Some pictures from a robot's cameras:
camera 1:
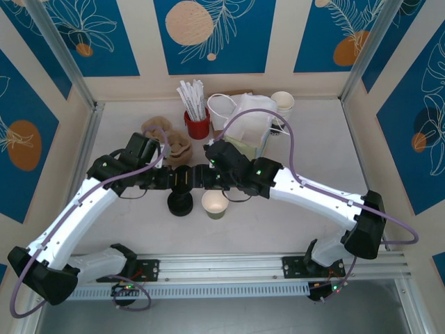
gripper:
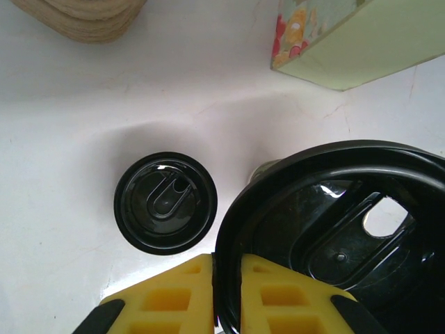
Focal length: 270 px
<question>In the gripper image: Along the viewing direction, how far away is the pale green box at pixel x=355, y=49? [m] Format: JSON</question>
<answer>{"value_m": 0.252}</answer>
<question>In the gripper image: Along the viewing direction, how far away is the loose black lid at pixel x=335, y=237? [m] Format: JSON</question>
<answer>{"value_m": 0.103}</answer>
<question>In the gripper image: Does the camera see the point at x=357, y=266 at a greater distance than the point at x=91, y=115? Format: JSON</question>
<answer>{"value": false}</answer>
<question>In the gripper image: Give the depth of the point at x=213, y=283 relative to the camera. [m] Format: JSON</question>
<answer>{"value_m": 0.075}</answer>
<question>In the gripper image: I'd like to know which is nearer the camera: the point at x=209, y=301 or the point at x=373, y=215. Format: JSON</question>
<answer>{"value": "point at x=209, y=301"}</answer>
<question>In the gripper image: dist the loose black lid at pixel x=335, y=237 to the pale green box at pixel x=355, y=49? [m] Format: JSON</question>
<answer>{"value_m": 0.217}</answer>
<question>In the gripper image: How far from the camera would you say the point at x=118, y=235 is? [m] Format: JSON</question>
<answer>{"value_m": 0.277}</answer>
